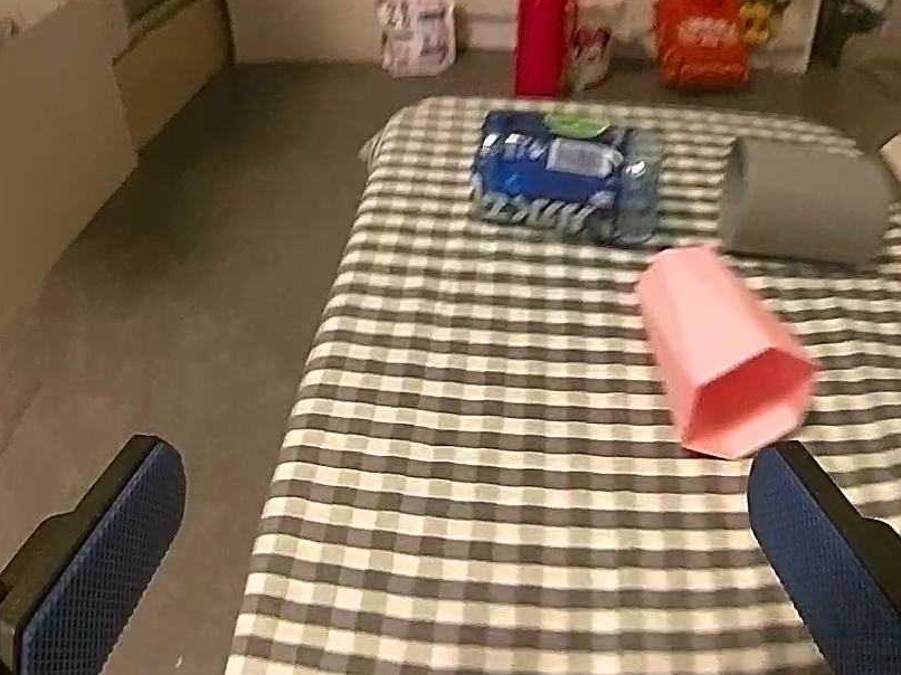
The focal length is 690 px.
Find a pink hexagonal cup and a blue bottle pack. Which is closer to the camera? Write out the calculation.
Pink hexagonal cup: at (734, 369), depth ~ 27.0 cm
Blue bottle pack: at (579, 177), depth ~ 38.8 cm
Compare the depths: 27.0 < 38.8
Answer: pink hexagonal cup
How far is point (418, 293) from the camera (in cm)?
38.5
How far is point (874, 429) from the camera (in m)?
0.298
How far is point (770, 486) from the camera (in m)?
0.101
